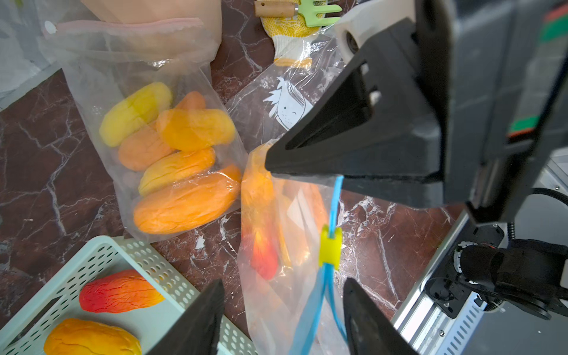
(1) Pushing the mint-green basket at 107,255 leftward: does that bring it nearer the image centre?
Solution: no
(2) Would a small rightward step of the gripper, as seen by the wrist camera, shrink its side-to-side gap to the mango at 140,107?
Solution: no
(3) In photo terms, if a rope tied to the mango at 140,107 is pulled leftwards, does the mango at 140,107 move away from the centre or toward the centre?
Solution: away from the centre
(4) Does the mint-green basket at 107,255 appear somewhere other than left of the photo's centre?
Solution: no
